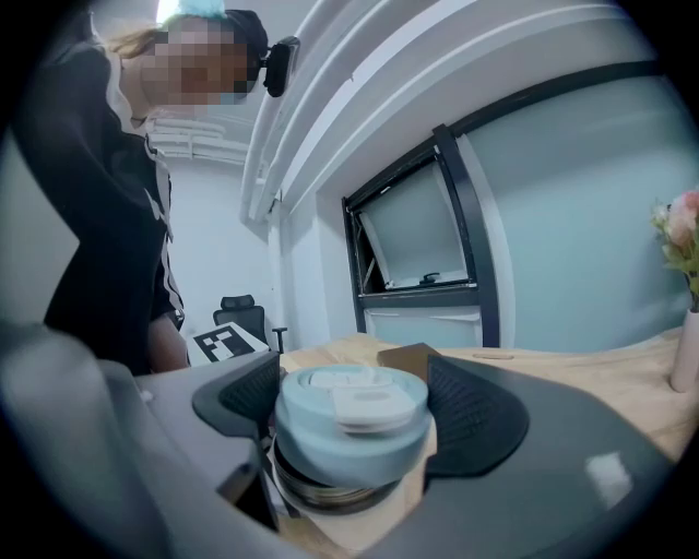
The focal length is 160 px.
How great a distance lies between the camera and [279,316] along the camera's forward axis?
5.160ft

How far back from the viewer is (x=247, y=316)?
4.948ft

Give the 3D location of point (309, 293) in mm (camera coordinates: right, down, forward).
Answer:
(-367, 136, 1401)

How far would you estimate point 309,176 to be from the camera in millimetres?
1290

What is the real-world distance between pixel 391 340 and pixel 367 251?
2.468ft

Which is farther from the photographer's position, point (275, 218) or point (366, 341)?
point (275, 218)

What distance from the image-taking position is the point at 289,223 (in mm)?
1817

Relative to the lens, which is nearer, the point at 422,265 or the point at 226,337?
the point at 226,337

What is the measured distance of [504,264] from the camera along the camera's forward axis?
1.976 ft

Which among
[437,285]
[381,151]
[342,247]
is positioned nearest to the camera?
[381,151]

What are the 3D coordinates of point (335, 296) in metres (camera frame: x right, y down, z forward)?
(-0.121, 0.143, 1.234)

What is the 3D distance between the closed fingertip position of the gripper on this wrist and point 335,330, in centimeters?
114.7

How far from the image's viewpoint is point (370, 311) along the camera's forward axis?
4.291ft

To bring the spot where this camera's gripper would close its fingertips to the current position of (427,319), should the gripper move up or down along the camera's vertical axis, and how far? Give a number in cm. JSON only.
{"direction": "down", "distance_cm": 20.0}

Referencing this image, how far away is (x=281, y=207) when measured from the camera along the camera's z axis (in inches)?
66.07

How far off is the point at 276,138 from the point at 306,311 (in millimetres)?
2261

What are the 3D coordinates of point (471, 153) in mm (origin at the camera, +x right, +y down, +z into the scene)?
(633, -660, 637)

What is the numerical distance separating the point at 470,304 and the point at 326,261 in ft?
3.159

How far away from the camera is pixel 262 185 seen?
1.481 m

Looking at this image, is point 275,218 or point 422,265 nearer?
point 422,265

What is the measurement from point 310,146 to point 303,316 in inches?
58.41

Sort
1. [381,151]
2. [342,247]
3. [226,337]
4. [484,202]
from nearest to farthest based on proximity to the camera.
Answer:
1. [226,337]
2. [484,202]
3. [381,151]
4. [342,247]

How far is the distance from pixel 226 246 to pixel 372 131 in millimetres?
1922

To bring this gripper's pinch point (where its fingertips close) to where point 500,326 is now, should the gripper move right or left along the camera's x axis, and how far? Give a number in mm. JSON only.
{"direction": "right", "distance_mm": 697}

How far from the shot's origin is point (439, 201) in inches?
36.36

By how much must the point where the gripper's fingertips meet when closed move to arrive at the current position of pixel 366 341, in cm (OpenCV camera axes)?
(7.6, 25.0, 64.6)

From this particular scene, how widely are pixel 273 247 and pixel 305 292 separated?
0.600 metres
